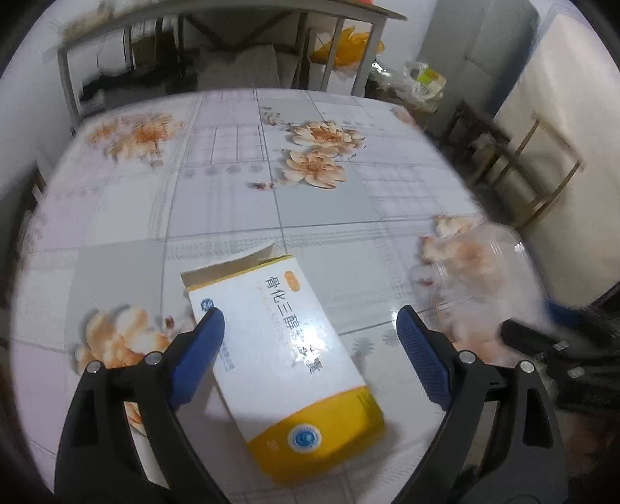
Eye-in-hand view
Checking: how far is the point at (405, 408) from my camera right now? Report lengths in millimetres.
I'd say 129 mm.
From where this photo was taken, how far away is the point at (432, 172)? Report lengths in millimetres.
It's 306 mm away.
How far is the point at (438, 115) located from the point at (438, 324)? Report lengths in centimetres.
Best guess: 180.3 cm.
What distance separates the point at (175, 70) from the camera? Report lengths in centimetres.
Estimated at 66.5 cm.
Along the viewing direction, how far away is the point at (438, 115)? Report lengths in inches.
54.4 in.
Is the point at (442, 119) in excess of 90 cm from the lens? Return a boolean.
True
